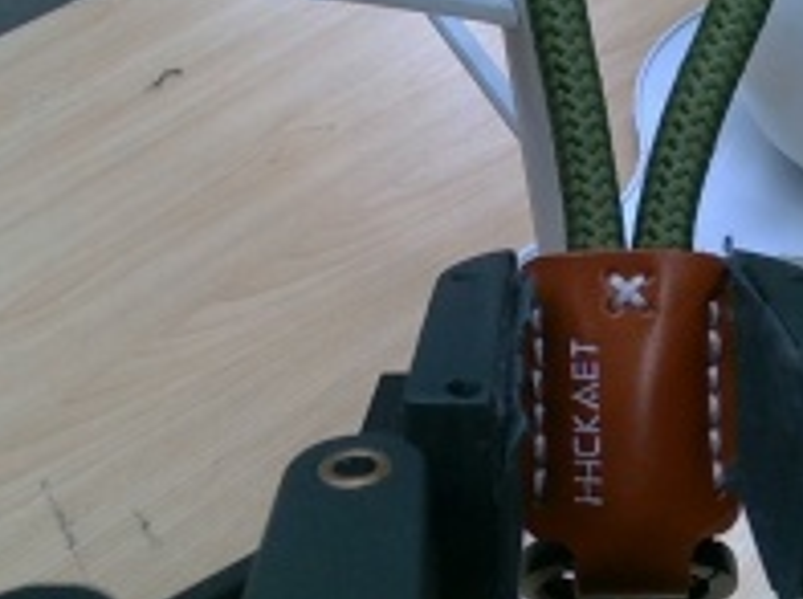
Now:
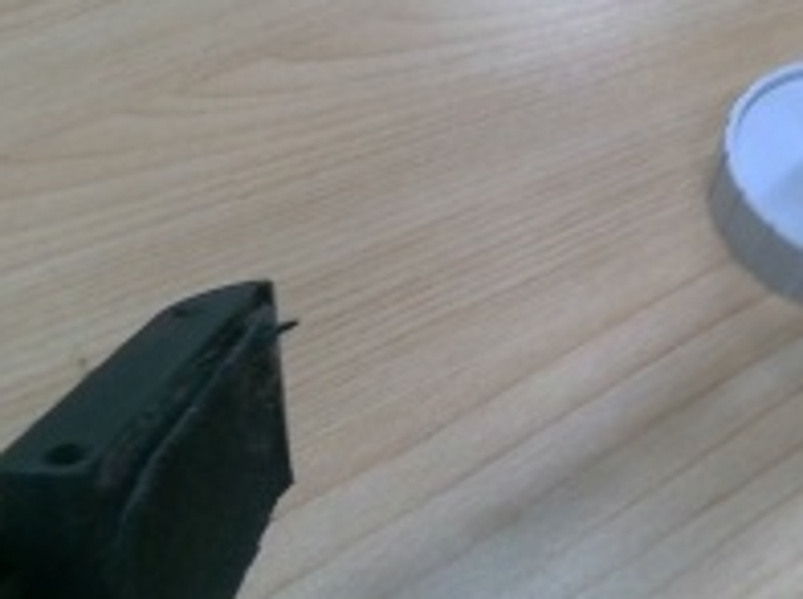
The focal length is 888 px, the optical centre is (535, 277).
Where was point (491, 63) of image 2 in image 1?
[354, 275]
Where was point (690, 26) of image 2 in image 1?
[478, 222]
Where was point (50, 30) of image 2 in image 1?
[76, 311]
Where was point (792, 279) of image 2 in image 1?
hidden
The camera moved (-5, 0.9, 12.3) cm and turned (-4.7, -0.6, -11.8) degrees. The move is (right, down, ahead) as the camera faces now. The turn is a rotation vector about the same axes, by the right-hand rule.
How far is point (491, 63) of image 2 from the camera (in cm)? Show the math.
Match in image 1: (354, 275)
Lens distortion: small
With the camera's turn undone = (354, 275) rotated by (4.7, 0.6, 11.8) degrees = (374, 166)
Shift in x = 374 − 491 = -117 px
Pixels from centre = 374 − 535 = -161 px
Depth = (focal length × move right − pixels from centre × move ahead) ÷ shift = (888 × (-5) − (-161) × 12.3) ÷ (-117) = (-4440 − (-1980.3)) ÷ (-117) = -2459.7 ÷ (-117) = 21.0 cm
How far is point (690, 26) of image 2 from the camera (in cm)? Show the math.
Match in image 1: (478, 222)
Lens distortion: small
With the camera's turn undone = (478, 222) rotated by (4.7, 0.6, 11.8) degrees = (507, 139)
Shift in x = 507 − 690 = -183 px
Pixels from centre = 507 − 535 = -28 px
Depth = (focal length × move right − pixels from centre × move ahead) ÷ shift = (888 × (-5) − (-28) × 12.3) ÷ (-183) = (-4440 − (-344.4)) ÷ (-183) = -4095.6 ÷ (-183) = 22.4 cm
